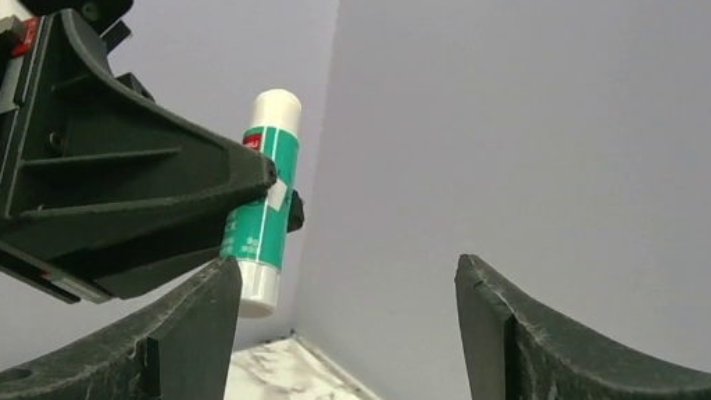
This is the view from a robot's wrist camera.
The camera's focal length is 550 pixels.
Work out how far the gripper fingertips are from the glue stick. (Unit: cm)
3.2 cm
